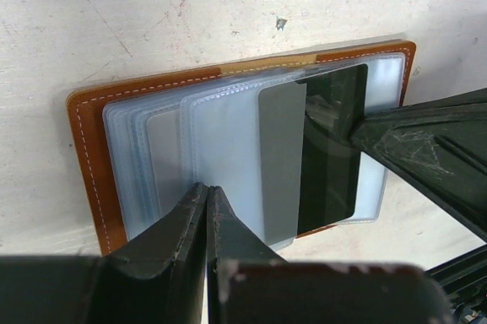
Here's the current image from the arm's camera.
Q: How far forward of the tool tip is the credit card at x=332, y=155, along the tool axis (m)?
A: Approximately 0.029 meters.
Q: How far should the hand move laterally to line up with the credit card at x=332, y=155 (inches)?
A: Right: 2.3 inches.
